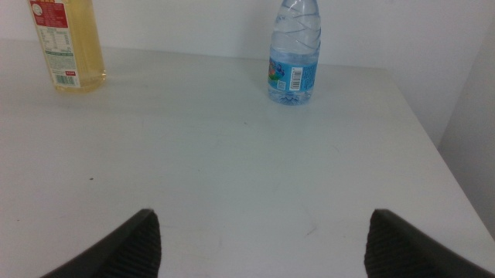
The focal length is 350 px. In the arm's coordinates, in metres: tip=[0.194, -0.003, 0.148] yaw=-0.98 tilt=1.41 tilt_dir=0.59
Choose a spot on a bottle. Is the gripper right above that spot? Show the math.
Bottle: pixel (295, 47)
Where the gripper would land: below the image
Offset right in the image ≈ 0.053 m
Offset up in the image ≈ 0.356 m
Image right, in the arm's axes = (cos(yaw), sin(yaw)) = (cos(-0.98), sin(-0.98)) = (0.557, -0.830)
Image up, in the arm's axes = (-sin(yaw), cos(yaw)) = (0.830, 0.557)
Move = offset right × image right + offset up × image up = 0.053 × (0.557, -0.830) + 0.356 × (0.830, 0.557) = (0.325, 0.154) m
Goal = tip + move = (0.194, -0.003) + (0.325, 0.154) = (0.519, 0.151) m
Distance to move = √(0.325² + 0.154²) = 0.360 m
Lined up (within 0.02 m)? 0.360 ≥ 0.02, so no
